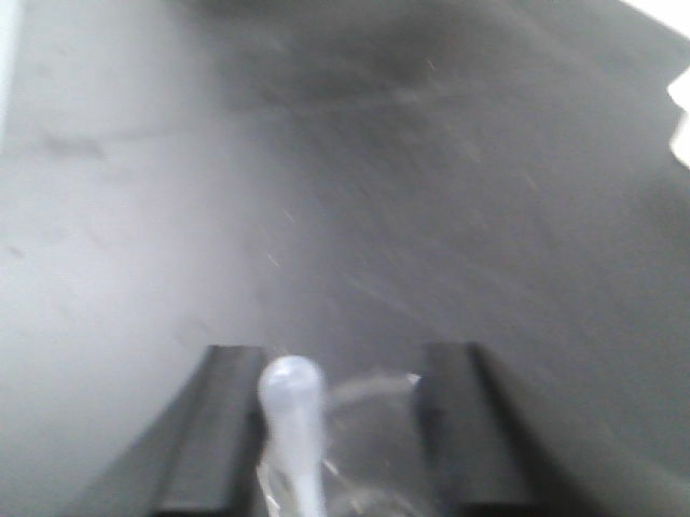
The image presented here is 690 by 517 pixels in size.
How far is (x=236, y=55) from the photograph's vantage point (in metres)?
0.56

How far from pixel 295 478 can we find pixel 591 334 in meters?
0.25

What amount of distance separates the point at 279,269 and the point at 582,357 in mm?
193

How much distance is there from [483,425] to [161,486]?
0.05 m

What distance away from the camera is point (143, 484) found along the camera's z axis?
0.07 metres

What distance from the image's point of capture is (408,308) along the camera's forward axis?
0.33 meters

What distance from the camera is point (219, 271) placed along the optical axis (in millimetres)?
345

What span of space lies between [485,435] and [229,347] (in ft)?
0.17

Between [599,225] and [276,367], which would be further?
[599,225]

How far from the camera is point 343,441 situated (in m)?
0.27

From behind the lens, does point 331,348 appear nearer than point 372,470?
No

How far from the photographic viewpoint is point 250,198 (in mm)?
397

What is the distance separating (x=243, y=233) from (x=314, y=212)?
2.15 inches

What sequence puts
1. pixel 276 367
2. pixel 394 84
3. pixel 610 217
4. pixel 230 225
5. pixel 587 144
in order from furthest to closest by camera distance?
1. pixel 394 84
2. pixel 587 144
3. pixel 610 217
4. pixel 230 225
5. pixel 276 367

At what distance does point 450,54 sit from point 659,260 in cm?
32.6

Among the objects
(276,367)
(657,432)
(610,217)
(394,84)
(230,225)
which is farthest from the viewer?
(394,84)

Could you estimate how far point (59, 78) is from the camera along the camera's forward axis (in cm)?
50.3

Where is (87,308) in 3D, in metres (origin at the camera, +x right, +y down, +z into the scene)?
(-0.153, 0.040, 0.319)

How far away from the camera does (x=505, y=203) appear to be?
0.41 meters

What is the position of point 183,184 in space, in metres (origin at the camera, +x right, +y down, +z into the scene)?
(-0.122, -0.044, 0.404)

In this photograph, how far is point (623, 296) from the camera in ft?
1.16

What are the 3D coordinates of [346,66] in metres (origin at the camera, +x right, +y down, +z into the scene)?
(0.002, -0.184, 0.555)

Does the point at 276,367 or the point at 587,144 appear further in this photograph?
the point at 587,144
